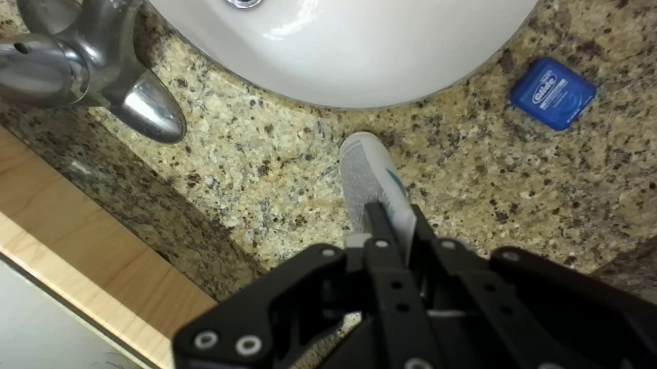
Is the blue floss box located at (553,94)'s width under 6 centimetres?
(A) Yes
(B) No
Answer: A
